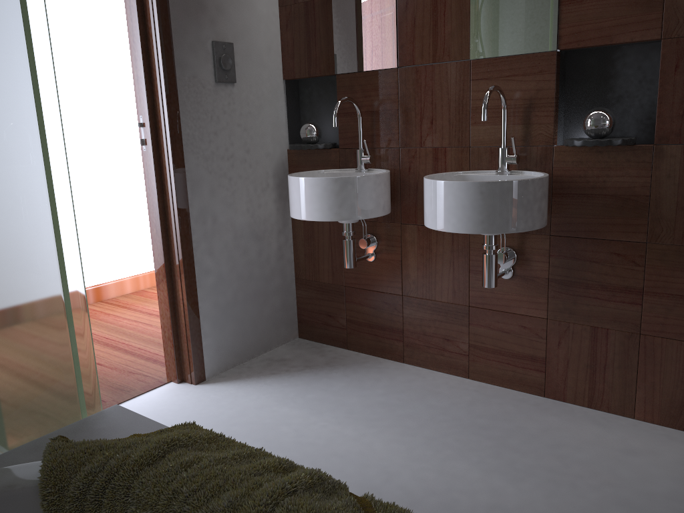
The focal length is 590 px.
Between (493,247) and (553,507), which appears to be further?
(493,247)

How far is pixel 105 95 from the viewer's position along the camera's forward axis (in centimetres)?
375

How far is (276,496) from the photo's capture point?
0.88 meters

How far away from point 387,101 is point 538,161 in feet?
2.22

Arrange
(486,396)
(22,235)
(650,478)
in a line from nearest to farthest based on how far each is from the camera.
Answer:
(22,235) < (650,478) < (486,396)

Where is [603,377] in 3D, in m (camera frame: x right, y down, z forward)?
(0.94, 0.43, 2.12)

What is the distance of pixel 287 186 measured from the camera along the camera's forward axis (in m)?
2.86

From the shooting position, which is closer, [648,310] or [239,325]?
[648,310]

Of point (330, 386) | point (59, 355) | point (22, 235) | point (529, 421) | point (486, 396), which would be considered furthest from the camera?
point (330, 386)

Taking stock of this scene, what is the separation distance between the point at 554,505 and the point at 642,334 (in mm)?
710

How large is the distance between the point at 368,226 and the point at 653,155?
1.16 metres

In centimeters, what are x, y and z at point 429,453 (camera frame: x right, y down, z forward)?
(29, 64, 193)

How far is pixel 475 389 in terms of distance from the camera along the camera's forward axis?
2371 mm

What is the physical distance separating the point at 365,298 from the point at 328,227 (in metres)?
0.37

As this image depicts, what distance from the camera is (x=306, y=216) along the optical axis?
228 cm

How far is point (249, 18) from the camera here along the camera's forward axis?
256 centimetres

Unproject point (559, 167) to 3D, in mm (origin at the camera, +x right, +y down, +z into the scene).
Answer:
(761, -310, 2073)

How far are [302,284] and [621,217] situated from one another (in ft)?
4.95

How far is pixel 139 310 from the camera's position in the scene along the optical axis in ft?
11.8

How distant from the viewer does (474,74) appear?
2.19 m

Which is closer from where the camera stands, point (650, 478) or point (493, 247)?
point (650, 478)

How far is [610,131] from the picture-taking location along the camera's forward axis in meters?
1.93

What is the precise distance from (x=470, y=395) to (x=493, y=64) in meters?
1.25
